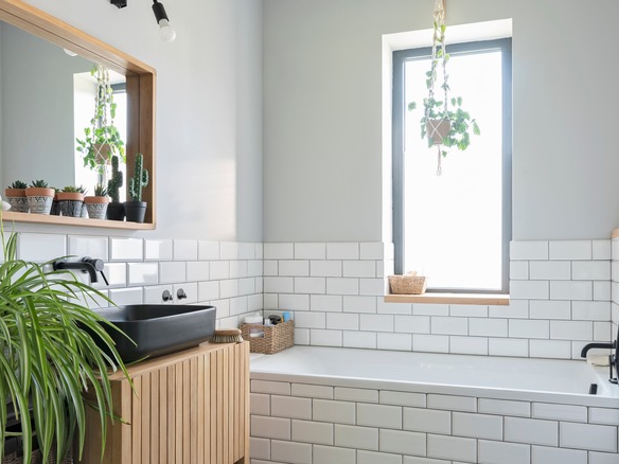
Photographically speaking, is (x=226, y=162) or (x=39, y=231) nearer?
(x=39, y=231)

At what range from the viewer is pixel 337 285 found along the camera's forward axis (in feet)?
12.1

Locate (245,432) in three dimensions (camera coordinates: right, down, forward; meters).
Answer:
(-0.26, 0.81, 2.37)

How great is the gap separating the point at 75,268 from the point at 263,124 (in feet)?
6.54

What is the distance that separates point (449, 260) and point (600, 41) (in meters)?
1.54

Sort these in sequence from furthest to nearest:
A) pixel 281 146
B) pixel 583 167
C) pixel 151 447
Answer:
pixel 281 146 > pixel 583 167 > pixel 151 447

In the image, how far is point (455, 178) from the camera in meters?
3.74

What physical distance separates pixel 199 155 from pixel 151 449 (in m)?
1.70

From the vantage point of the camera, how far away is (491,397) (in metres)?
2.53

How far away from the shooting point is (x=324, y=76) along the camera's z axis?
3.75m

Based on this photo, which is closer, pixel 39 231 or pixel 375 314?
pixel 39 231

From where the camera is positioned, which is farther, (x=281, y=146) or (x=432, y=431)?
(x=281, y=146)

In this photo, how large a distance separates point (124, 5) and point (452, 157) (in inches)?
85.3

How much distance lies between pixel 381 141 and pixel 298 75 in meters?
0.72

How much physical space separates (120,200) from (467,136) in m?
2.08

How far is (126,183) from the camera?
254 cm

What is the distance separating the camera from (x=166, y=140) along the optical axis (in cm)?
283

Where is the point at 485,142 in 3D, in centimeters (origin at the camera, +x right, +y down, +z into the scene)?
(112, -57, 366)

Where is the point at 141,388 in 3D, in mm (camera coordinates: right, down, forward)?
(-503, 470, 1772)

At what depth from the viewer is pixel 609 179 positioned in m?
3.13

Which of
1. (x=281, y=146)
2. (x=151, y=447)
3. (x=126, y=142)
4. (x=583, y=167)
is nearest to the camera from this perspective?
(x=151, y=447)

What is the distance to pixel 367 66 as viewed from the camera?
365cm

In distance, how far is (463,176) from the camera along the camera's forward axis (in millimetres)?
3711
